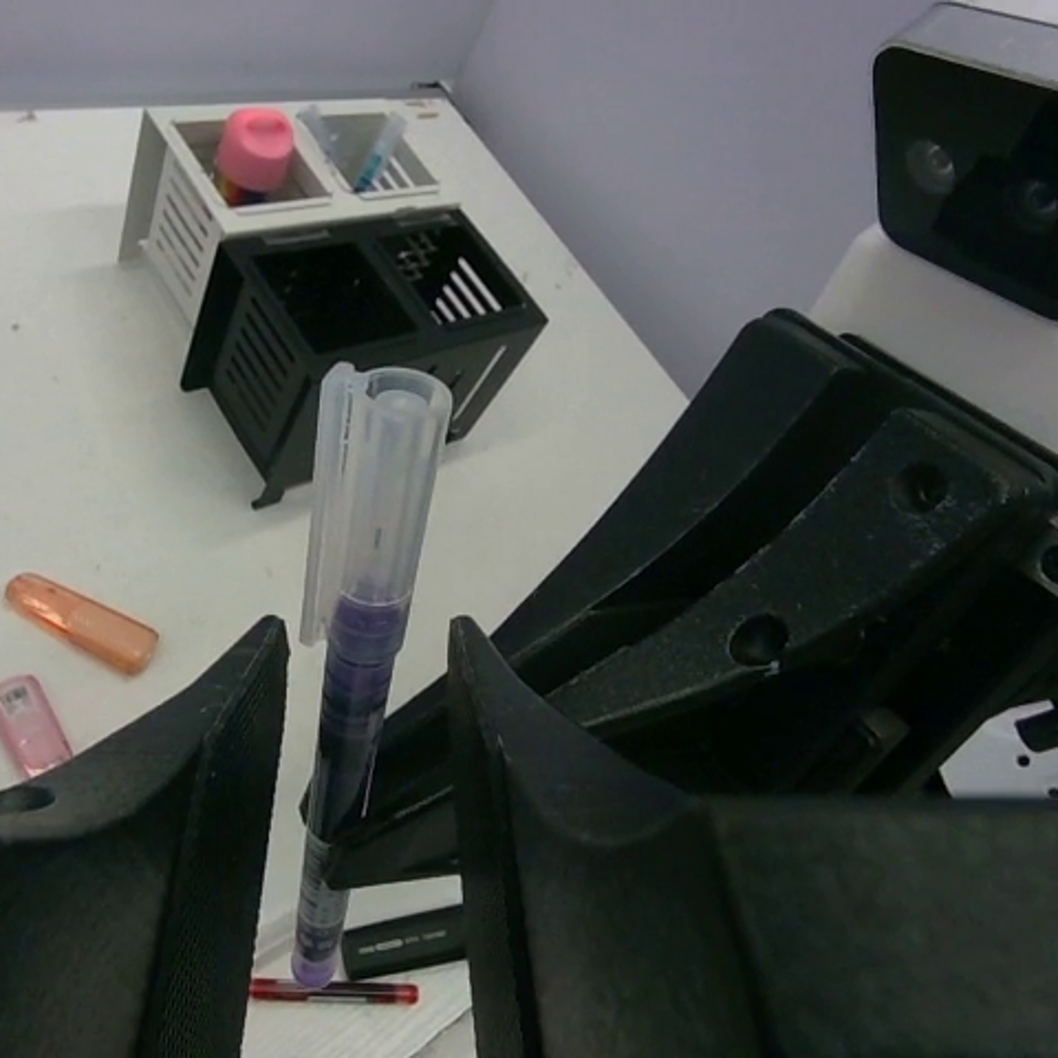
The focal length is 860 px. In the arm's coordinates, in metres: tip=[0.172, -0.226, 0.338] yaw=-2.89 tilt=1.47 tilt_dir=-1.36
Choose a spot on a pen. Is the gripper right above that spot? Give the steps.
Pen: at (384, 417)
Going straight down, the gripper lands at: (128, 972)
Gap right in the image ≈ -0.018 m (measured in the arm's xy plane; from this camera angle, the point appears right of the landing spot)
Gap up in the image ≈ 0.001 m
Image right, in the arm's axes = (cos(yaw), sin(yaw)) = (cos(-2.89), sin(-2.89)) = (-0.969, -0.249)
Image up, in the arm's axes = (-sin(yaw), cos(yaw)) = (0.249, -0.969)
Move = gap right * image right + gap up * image up = -0.018 * (-0.969, -0.249) + 0.001 * (0.249, -0.969) = (0.018, 0.004) m
New position = tip + move = (0.172, -0.226) + (0.018, 0.004) = (0.190, -0.222) m
Length of the move = sqrt(0.018^2 + 0.004^2) = 0.018 m
Lined up (within 0.02 m)? 0.018 < 0.02, so yes
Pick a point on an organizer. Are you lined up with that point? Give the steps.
Organizer: at (267, 342)
Going straight down, the gripper lands at: (128, 972)
Gap right in the image ≈ 0.012 m
Gap up in the image ≈ 0.314 m
Image right, in the arm's axes = (cos(yaw), sin(yaw)) = (cos(-2.89), sin(-2.89)) = (-0.969, -0.249)
Image up, in the arm's axes = (-sin(yaw), cos(yaw)) = (0.249, -0.969)
Move = gap right * image right + gap up * image up = 0.012 * (-0.969, -0.249) + 0.314 * (0.249, -0.969) = (0.067, -0.307) m
New position = tip + move = (0.172, -0.226) + (0.067, -0.307) = (0.239, -0.533) m
Length of the move = sqrt(0.067^2 + (-0.307)^2) = 0.314 m
Lined up (within 0.02 m)? 0.314 >= 0.02, so no
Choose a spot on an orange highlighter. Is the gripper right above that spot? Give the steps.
Orange highlighter: at (120, 640)
Going straight down, the gripper lands at: (128, 972)
Gap right in the image ≈ -0.034 m
Gap up in the image ≈ 0.158 m
Image right, in the arm's axes = (cos(yaw), sin(yaw)) = (cos(-2.89), sin(-2.89)) = (-0.969, -0.249)
Image up, in the arm's axes = (-sin(yaw), cos(yaw)) = (0.249, -0.969)
Move = gap right * image right + gap up * image up = -0.034 * (-0.969, -0.249) + 0.158 * (0.249, -0.969) = (0.072, -0.145) m
New position = tip + move = (0.172, -0.226) + (0.072, -0.145) = (0.244, -0.371) m
Length of the move = sqrt(0.072^2 + (-0.145)^2) = 0.162 m
Lined up (within 0.02 m)? 0.162 >= 0.02, so no
